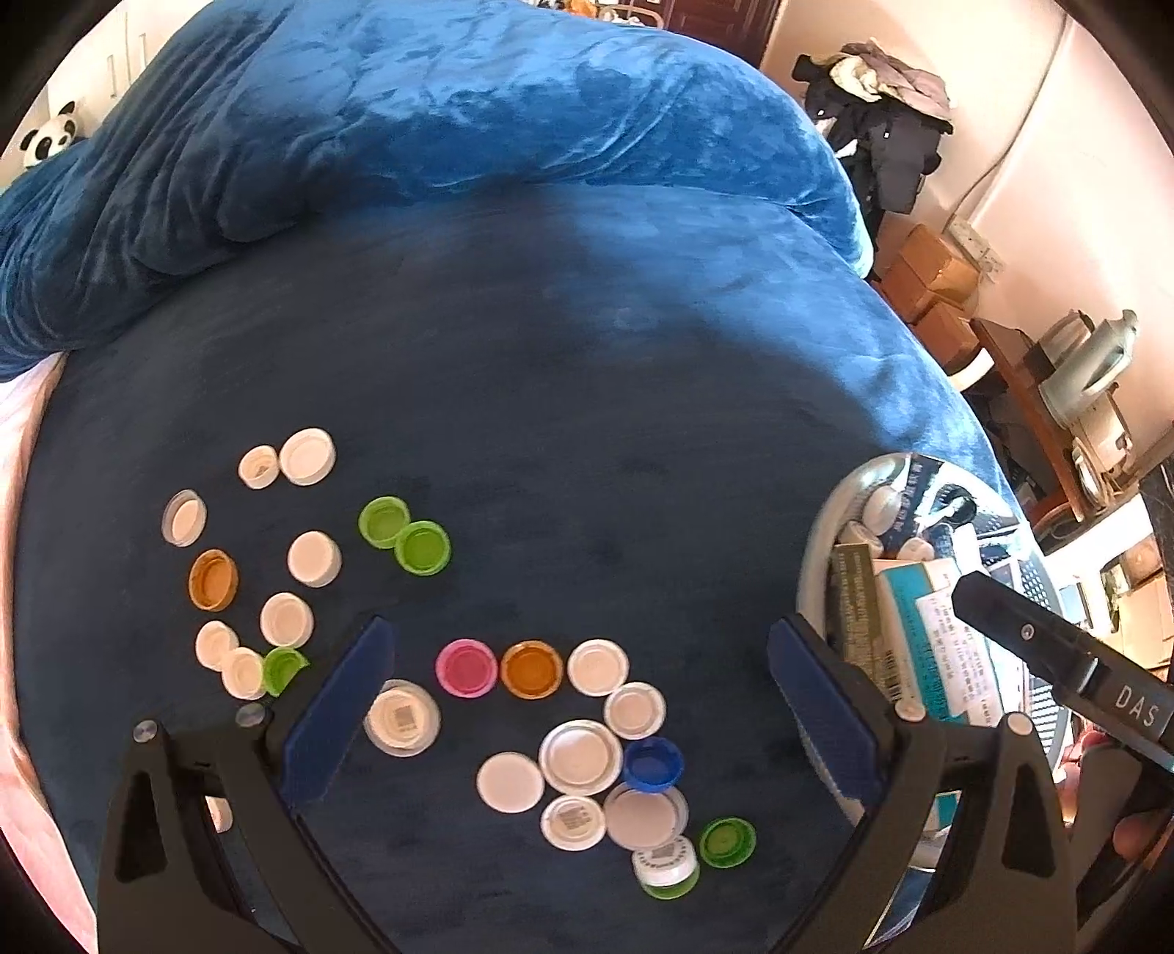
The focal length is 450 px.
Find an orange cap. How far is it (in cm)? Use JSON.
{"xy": [532, 667], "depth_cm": 21.7}
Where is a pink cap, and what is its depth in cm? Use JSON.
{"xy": [467, 664], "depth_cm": 21.4}
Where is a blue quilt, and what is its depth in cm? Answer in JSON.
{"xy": [430, 127], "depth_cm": 31.0}
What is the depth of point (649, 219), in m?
0.459
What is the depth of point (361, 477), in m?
0.268
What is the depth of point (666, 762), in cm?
19.6
